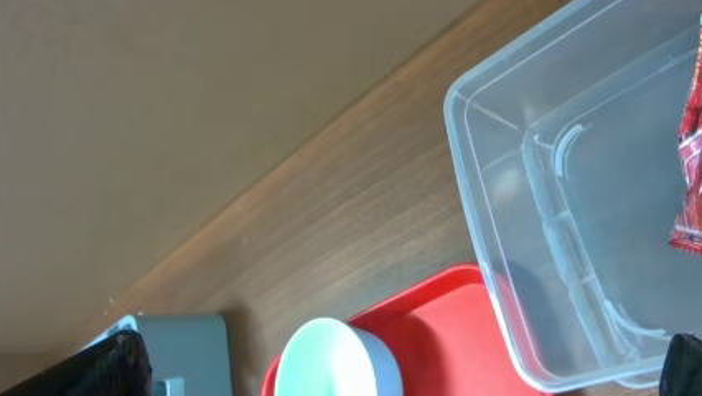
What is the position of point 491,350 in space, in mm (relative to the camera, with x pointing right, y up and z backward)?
(102, -109, -382)

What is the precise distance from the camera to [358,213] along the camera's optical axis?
0.514 m

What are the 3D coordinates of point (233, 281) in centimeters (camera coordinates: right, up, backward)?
(-13.5, -9.6, -64.8)

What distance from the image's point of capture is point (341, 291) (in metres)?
0.512

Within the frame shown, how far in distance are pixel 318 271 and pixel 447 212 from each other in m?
0.163

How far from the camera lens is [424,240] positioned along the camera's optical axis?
450 mm

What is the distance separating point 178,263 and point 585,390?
0.564 meters

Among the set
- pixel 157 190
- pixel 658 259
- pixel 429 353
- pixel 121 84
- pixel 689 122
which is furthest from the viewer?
pixel 157 190

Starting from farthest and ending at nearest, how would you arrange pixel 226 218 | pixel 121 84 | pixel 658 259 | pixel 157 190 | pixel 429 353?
pixel 226 218 > pixel 157 190 > pixel 121 84 > pixel 429 353 > pixel 658 259

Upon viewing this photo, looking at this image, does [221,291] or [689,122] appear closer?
[689,122]

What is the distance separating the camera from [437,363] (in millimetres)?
415

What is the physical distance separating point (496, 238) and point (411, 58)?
26.0cm

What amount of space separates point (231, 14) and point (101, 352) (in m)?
0.376

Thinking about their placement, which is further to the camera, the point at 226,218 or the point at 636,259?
the point at 226,218

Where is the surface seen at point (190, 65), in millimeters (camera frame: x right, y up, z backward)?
(-135, 113, -462)

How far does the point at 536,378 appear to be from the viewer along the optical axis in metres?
0.252

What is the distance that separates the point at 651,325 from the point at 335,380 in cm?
27.4

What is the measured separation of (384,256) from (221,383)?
0.835ft

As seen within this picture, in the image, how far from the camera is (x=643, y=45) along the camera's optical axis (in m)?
0.315

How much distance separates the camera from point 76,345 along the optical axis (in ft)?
3.211

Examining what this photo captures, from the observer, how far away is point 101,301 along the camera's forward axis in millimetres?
883

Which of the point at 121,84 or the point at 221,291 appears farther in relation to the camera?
the point at 221,291

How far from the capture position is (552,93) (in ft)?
1.128
